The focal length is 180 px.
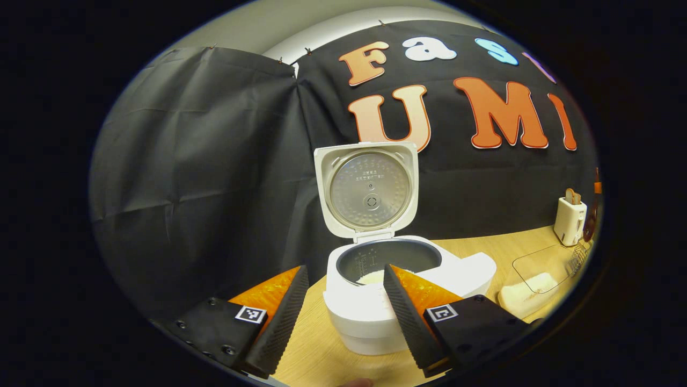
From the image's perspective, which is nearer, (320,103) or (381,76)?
(381,76)

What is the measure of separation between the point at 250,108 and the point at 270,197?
46.4cm

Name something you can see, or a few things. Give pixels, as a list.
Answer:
- toaster (569,217)
- white rice cooker (375,306)

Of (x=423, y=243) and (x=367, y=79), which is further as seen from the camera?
(x=367, y=79)

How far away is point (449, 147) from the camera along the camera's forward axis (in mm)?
461

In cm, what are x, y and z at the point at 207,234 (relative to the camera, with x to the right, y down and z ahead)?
(-46.2, 14.9, 44.0)

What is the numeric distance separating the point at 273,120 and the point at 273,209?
0.464m

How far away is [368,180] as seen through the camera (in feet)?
1.239

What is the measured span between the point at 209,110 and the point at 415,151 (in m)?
0.743

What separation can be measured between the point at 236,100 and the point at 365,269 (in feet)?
2.860

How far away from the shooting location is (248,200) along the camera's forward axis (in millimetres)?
583

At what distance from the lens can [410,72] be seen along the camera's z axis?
1.469ft

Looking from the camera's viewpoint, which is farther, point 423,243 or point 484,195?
point 484,195

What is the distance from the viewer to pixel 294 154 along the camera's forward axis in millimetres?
752

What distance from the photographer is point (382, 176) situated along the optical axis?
37.5 centimetres

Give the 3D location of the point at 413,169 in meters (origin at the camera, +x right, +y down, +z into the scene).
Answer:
(0.161, -0.068, 0.362)

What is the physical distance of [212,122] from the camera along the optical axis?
17.89 inches

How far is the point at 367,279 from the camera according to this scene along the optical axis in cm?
37.5
